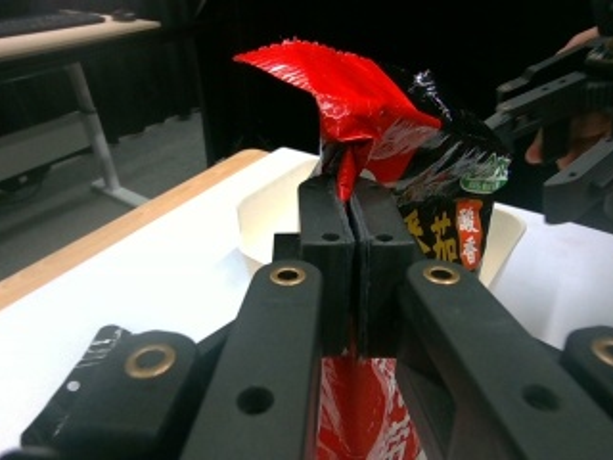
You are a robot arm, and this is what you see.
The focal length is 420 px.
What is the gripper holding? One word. Packet
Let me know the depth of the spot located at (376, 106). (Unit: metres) 0.101 metres
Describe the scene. A black gripper pinches a shiny red and black packet with Chinese characters on it, above a white table with a wooden edge. A pale container sits behind the packet, and part of another black gripper with a hand on it is visible at the right. In the background there is a desk with a metal leg on a grey floor, against a dark backdrop.
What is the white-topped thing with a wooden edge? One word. Table
